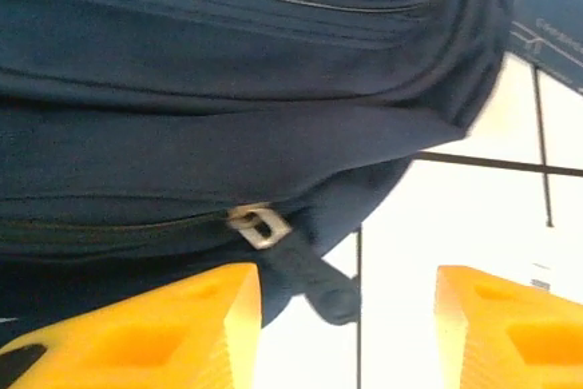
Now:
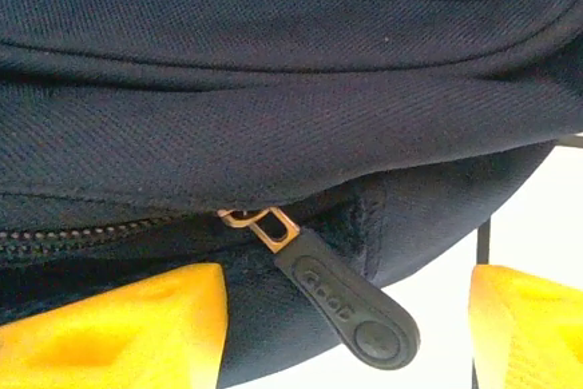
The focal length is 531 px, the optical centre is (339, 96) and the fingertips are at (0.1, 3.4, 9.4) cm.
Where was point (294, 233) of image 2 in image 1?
[284, 231]
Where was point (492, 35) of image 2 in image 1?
[392, 75]
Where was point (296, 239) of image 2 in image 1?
[286, 236]
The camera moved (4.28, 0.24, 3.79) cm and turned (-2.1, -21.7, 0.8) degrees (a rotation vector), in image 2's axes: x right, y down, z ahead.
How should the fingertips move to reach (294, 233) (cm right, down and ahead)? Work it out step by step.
Same point in image 1: (284, 231)
Lens distortion: small
Corrected for the turn = (284, 231) rotated by (2.1, 21.7, -0.8) degrees = (491, 214)
Parallax in x = 491 - 294 = 197 px
Pixels from centre = 491 - 339 = 152 px
Depth = (focal length × move right - pixels from centre × move ahead) / parallax = (531 × 4.28 - 152 × 3.79) / 197 = (2272.68 - 576.08) / 197 = 1696.6 / 197 = 8.6 cm
Right of the camera = (x - centre x) × depth / focal length = (294 - 339) × 8.6 / 531 = -0.7 cm
Down from the camera = (y - centre y) × depth / focal length = (233 - 96) × 8.6 / 531 = 2.2 cm
From the fingertips = (right, down, depth) - fingertips = (-0.7, 2.2, 8.6) - (0.1, 3.4, 9.4) = (-0.8, -1.2, -0.8) cm
If I closed now, would that point be between the fingertips? maybe
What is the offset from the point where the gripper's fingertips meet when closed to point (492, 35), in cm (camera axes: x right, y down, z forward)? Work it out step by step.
Same point in image 1: (392, 75)
Lens distortion: small
Corrected for the turn = (392, 75) rotated by (2.1, 21.7, -0.8) degrees = (614, 49)
Parallax in x = 614 - 492 = 122 px
Pixels from centre = 614 - 339 = 275 px
Depth = (focal length × move right - pixels from centre × move ahead) / parallax = (531 × 4.28 - 275 × 3.79) / 122 = (2272.68 - 1042.25) / 122 = 1230.43 / 122 = 10.1 cm
Right of the camera = (x - centre x) × depth / focal length = (492 - 339) × 10.1 / 531 = 2.9 cm
Down from the camera = (y - centre y) × depth / focal length = (35 - 96) × 10.1 / 531 = -1.2 cm
From the fingertips = (right, down, depth) - fingertips = (2.9, -1.2, 10.1) - (0.1, 3.4, 9.4) = (2.8, -4.6, 0.7) cm
If I closed now, would that point be between the fingertips? no
